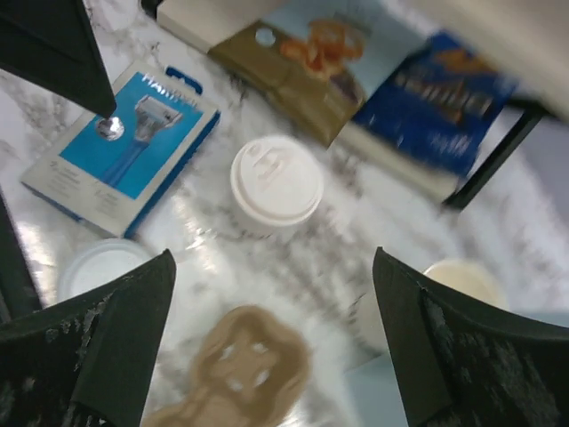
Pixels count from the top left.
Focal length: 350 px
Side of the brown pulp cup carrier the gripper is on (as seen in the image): right
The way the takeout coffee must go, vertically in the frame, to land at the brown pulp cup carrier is down.
